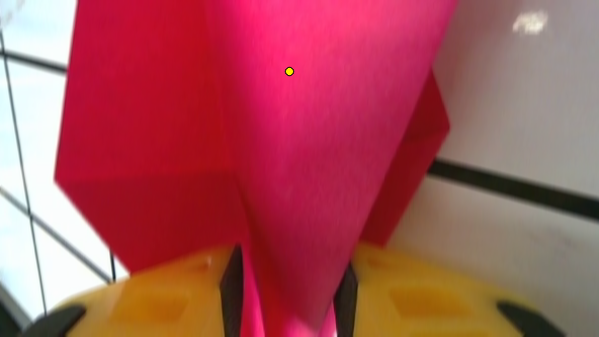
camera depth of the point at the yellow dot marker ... 2.5 inches
